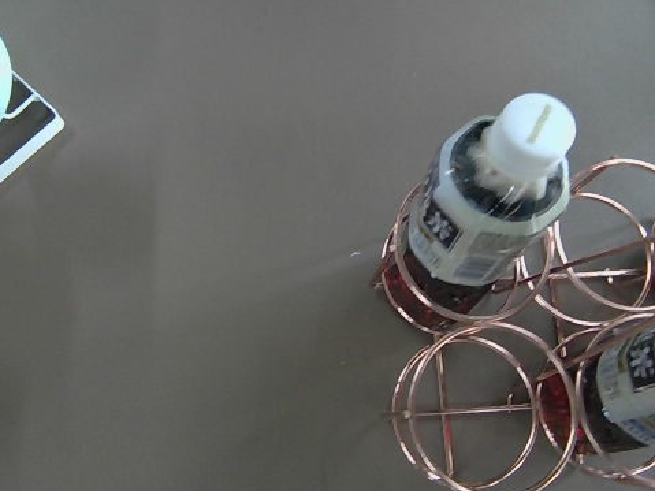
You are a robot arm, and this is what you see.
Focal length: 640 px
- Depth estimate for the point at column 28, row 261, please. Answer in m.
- The depth is 0.444 m.
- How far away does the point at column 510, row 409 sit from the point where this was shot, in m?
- Roughly 0.428 m from the viewpoint.
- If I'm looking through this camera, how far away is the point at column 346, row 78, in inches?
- Approximately 19.4 in.
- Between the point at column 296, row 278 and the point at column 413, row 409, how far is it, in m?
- About 0.120 m.
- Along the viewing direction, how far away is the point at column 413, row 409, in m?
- Depth: 0.417 m.
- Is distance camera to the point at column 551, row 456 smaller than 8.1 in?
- no
